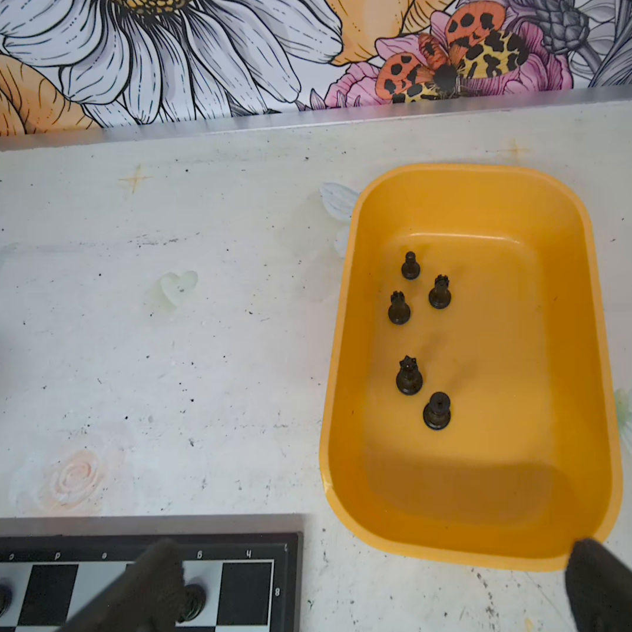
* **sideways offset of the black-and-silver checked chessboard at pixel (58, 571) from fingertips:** Left: 20.2 cm.
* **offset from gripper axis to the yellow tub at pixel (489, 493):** Right: 8.0 cm / down: 12.2 cm.
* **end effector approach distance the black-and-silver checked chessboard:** 10.4 cm.
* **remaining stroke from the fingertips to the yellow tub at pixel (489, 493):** 13.2 cm.
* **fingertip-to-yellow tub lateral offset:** Right: 8.0 cm.
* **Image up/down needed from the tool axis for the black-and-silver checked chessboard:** Down.
